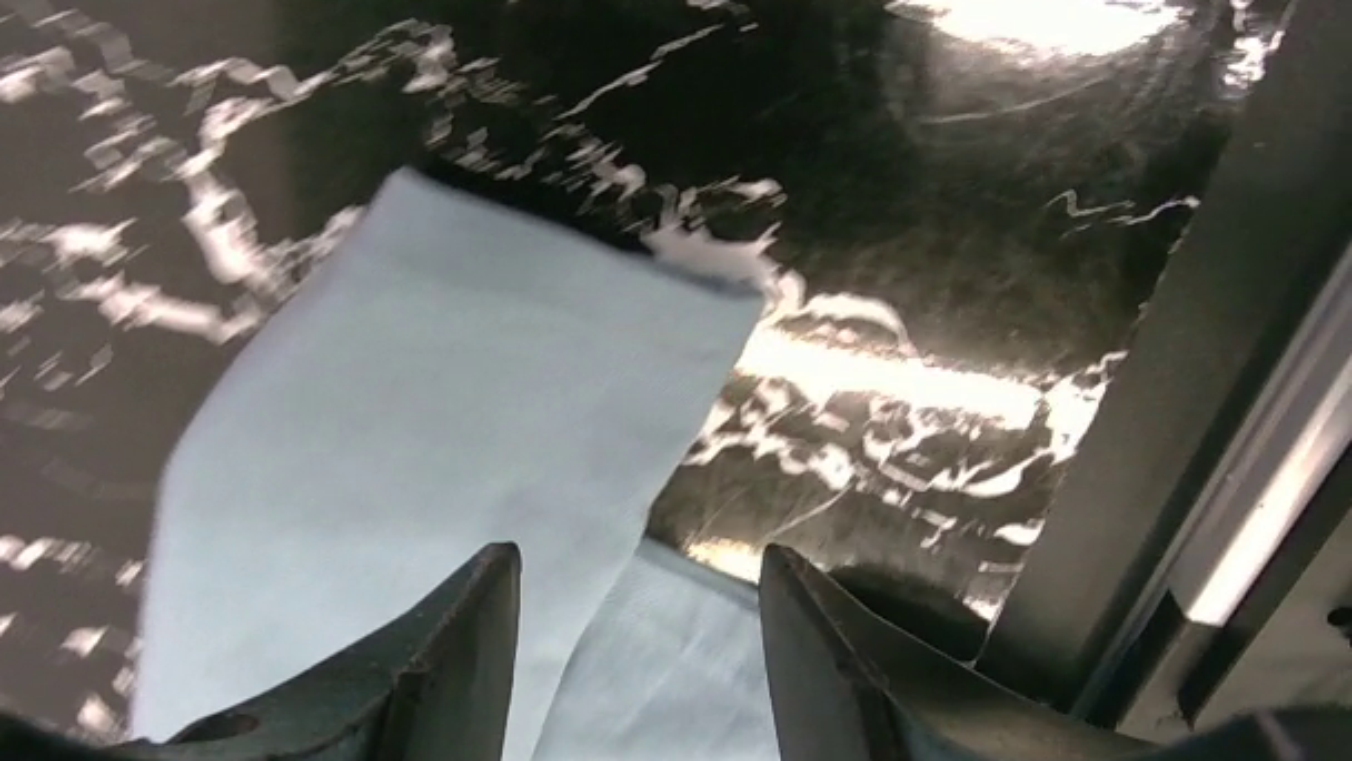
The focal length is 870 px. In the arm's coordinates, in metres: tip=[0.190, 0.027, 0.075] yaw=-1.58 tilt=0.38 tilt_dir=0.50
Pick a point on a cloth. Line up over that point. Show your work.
Cloth: pixel (485, 374)
Spot straight below the gripper: (698, 389)
Offset right in the image ≈ -0.053 m
Offset up in the image ≈ 0.001 m
Image right, in the arm's axes = (cos(yaw), sin(yaw)) = (cos(-1.58), sin(-1.58)) = (-0.009, -1.000)
Image up, in the arm's axes = (-sin(yaw), cos(yaw)) = (1.000, -0.009)
Move = offset right * image right + offset up * image up = -0.053 * (-0.009, -1.000) + 0.001 * (1.000, -0.009) = (0.001, 0.053) m
Goal = tip + move = (0.190, 0.027) + (0.001, 0.053) = (0.191, 0.080) m
Distance to move = sqrt(0.001^2 + 0.053^2) = 0.053 m
Lined up to begin with (within 0.02 m)? 0.053 >= 0.02, so no
